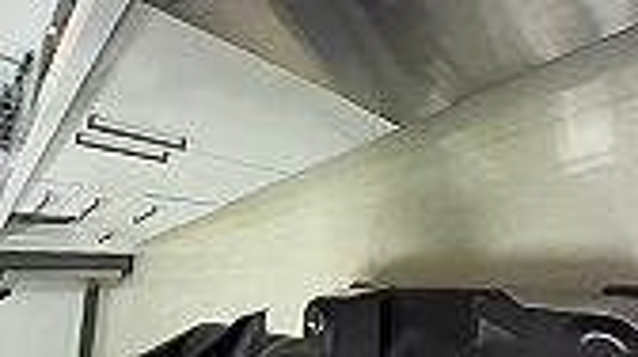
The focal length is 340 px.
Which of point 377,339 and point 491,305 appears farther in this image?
point 377,339

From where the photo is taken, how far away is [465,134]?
948 mm

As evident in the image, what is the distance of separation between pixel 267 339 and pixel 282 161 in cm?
81.5

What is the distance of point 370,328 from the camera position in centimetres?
73.6

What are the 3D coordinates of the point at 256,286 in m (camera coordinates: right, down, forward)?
(-0.264, 0.463, 1.468)

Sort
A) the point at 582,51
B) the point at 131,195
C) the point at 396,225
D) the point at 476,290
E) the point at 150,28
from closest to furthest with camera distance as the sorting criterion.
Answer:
1. the point at 150,28
2. the point at 476,290
3. the point at 582,51
4. the point at 396,225
5. the point at 131,195

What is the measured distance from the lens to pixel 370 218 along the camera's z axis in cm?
111.8

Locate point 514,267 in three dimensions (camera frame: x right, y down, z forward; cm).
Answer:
(46.3, 21.1, 81.1)

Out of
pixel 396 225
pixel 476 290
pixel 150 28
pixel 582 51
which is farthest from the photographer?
pixel 396 225

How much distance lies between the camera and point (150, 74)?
675 mm

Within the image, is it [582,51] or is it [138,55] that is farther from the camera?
[582,51]

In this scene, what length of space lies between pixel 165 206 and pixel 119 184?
1.090 feet

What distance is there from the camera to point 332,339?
796 mm

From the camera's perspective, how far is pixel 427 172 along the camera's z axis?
39.61 inches

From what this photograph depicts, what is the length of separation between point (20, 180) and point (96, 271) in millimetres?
1577

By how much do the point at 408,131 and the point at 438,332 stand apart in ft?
1.990

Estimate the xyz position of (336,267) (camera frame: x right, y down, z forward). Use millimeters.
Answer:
(61, 307, 1181)

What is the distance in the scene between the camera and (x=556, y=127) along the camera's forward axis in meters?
0.807

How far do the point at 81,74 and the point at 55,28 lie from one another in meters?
0.753

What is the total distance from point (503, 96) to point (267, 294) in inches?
43.33

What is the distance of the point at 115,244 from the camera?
2.346 m

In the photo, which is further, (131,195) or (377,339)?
(131,195)

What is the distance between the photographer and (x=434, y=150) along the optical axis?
100.2cm
